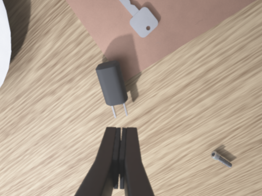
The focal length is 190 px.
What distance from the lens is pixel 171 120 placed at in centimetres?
22.1

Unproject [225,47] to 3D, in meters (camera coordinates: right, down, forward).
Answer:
(0.092, -0.049, 0.186)

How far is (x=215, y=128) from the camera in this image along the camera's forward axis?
0.736ft

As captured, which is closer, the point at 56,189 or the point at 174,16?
the point at 174,16

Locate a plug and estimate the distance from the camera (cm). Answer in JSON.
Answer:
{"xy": [112, 84], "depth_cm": 18.3}

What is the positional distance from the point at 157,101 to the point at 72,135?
11.2 centimetres

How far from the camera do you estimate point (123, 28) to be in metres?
0.180

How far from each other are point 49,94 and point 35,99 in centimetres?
1.8

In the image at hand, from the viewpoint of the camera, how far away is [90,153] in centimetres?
24.4

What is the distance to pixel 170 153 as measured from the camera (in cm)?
24.1

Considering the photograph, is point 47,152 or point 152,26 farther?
point 47,152

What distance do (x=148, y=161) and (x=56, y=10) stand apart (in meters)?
0.200

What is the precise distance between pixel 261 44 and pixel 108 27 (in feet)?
0.482

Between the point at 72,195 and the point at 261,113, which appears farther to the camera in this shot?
the point at 72,195

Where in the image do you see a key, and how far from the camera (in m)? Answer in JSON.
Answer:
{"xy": [140, 18], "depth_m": 0.174}

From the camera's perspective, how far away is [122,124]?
22.5 centimetres

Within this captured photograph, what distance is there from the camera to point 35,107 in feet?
0.718

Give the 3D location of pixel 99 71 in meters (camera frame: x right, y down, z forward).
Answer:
(-0.029, -0.024, 0.178)

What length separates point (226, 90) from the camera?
0.670ft

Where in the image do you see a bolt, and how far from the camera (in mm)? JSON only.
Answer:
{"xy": [220, 158], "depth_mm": 234}
